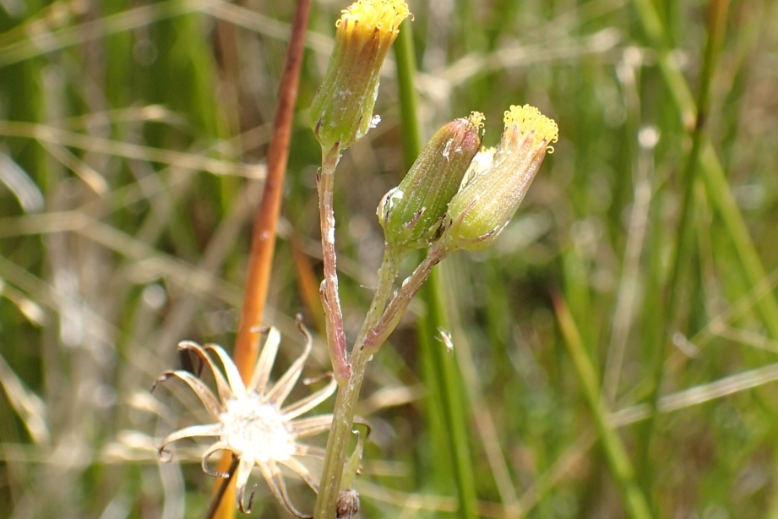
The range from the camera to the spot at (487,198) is 9.6cm.
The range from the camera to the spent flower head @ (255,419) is 10.4cm.
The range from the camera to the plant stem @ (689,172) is 13.7cm.
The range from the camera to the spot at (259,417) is 10.4cm.
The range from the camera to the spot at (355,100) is 9.8cm.
